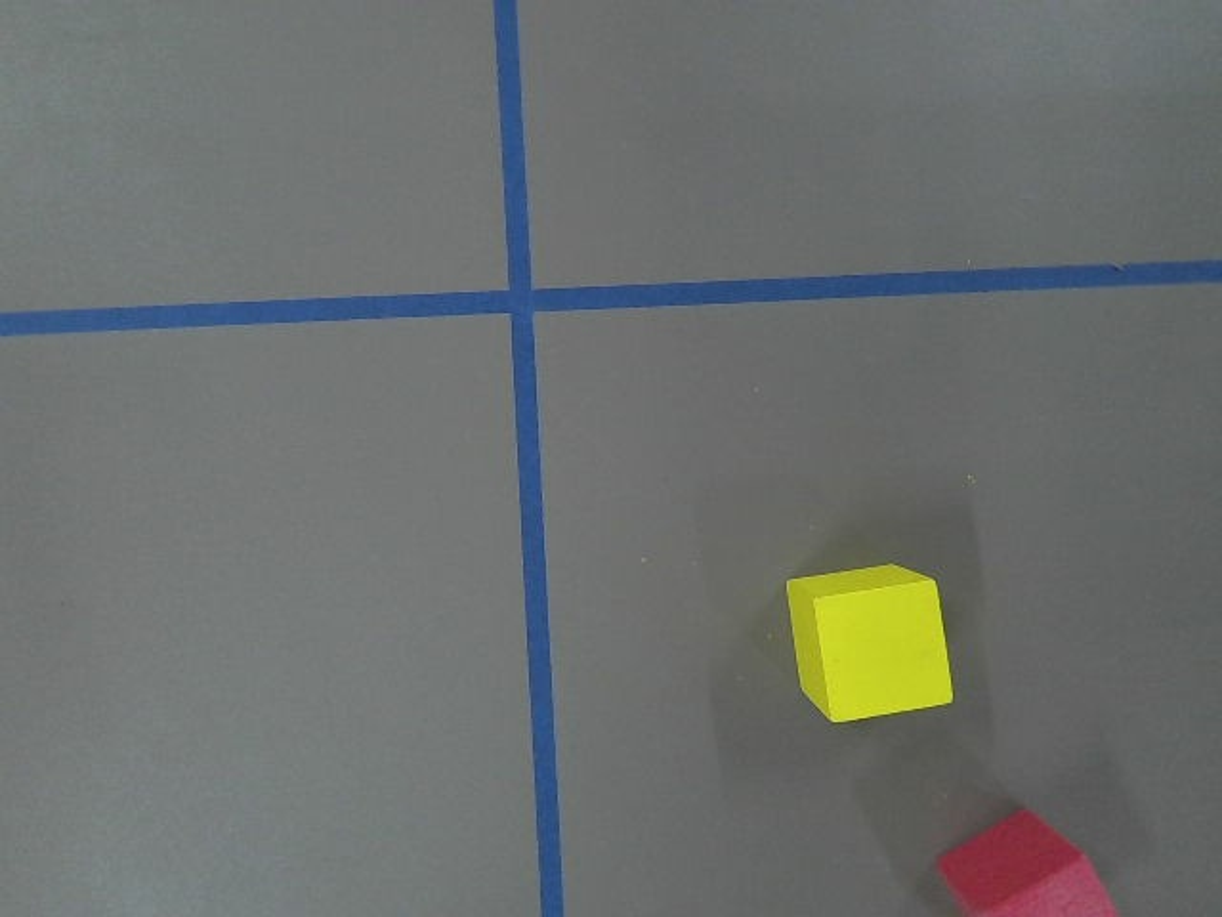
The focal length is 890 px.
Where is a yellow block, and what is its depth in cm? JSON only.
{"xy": [869, 644], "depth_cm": 34.6}
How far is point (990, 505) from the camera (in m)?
0.398
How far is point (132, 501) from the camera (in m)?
0.389
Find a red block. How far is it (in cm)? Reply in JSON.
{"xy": [1020, 870], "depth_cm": 36.1}
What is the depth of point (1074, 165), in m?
0.397
